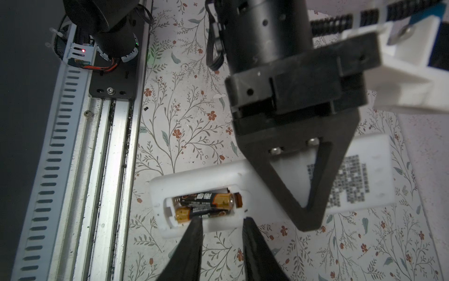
tcp to the white remote control at (x=194, y=178) along the approach axis, how far
A rough figure will do.
around 0.03 meters
Should the hand be moved left or right to match up with the white remote control at (x=194, y=178)?
left
